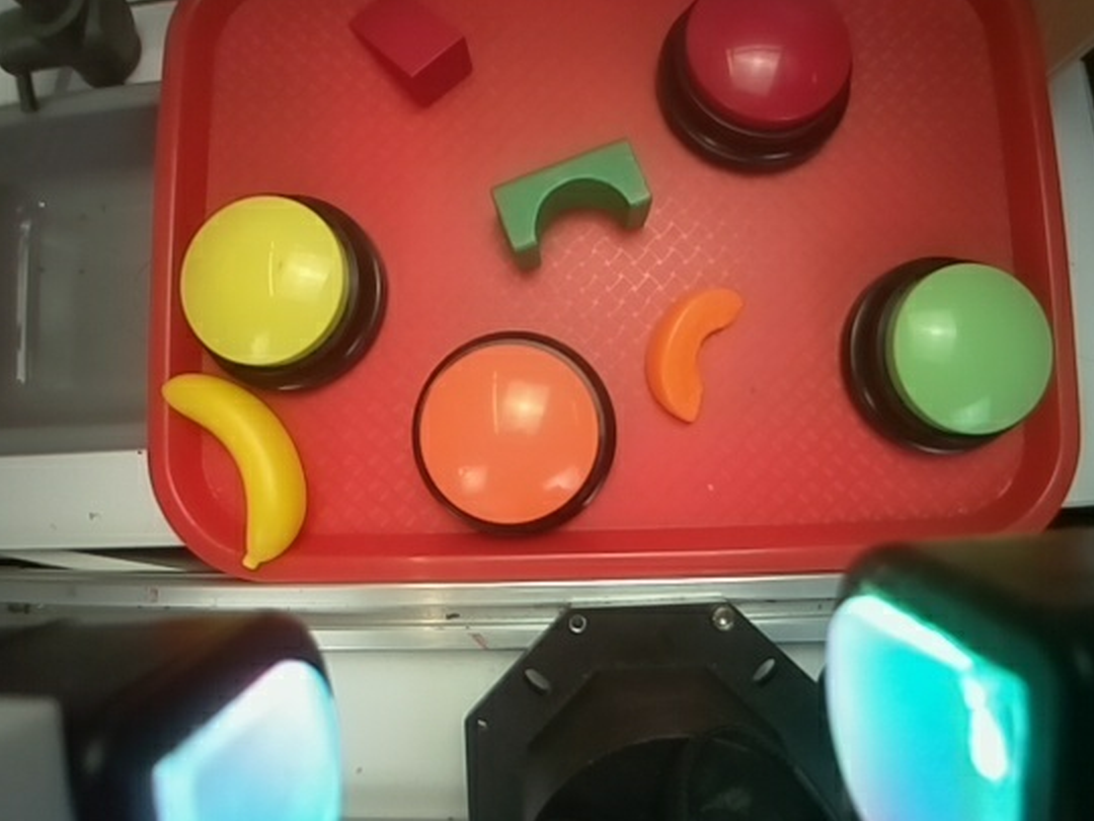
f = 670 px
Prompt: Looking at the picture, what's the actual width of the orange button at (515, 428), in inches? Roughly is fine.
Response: Approx. 3 inches.

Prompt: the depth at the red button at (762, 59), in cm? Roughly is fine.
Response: Approx. 28 centimetres.

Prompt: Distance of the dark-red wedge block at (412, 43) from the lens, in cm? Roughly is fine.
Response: Approx. 31 centimetres.

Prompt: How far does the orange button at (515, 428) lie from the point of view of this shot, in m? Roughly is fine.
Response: Approx. 0.28 metres.

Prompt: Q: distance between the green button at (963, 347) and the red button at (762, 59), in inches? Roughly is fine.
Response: Approx. 6 inches.

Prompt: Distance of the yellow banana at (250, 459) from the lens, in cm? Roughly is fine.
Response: Approx. 29 centimetres.

